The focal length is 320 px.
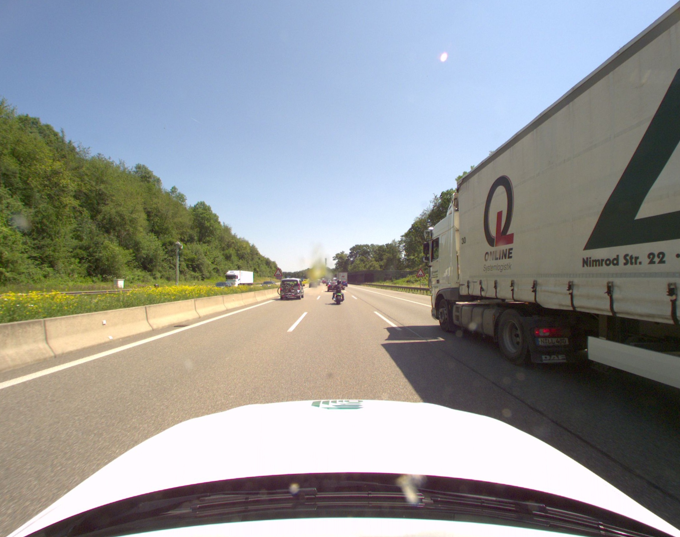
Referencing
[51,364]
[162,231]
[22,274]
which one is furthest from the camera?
[162,231]

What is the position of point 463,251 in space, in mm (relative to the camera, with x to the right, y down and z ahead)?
(3073, -411, 7990)

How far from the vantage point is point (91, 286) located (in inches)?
1370

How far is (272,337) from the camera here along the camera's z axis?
28.8 feet

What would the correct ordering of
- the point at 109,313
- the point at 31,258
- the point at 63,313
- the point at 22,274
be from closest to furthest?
the point at 63,313, the point at 109,313, the point at 22,274, the point at 31,258

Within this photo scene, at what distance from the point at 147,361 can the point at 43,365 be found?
1833 millimetres

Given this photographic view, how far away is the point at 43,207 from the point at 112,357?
148ft

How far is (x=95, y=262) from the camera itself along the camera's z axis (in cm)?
4423

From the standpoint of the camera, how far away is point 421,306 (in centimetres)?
1920

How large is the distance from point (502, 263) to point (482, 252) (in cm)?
84

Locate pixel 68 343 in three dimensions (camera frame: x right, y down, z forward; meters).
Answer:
(-5.98, 1.64, 6.81)

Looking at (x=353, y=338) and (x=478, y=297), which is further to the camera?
(x=353, y=338)

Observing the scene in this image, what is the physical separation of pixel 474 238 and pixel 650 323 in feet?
12.9

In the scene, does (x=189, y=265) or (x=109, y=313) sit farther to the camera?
(x=189, y=265)

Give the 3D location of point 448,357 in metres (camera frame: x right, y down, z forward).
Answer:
(2.10, 1.72, 6.18)

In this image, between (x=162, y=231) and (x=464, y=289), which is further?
(x=162, y=231)

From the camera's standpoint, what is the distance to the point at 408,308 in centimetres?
1770

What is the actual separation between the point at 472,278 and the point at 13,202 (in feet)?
172

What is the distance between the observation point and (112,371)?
5.41m

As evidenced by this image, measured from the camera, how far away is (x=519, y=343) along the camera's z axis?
5.60m

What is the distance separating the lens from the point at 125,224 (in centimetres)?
5338

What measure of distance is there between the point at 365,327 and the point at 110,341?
7205 mm

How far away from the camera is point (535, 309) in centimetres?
637
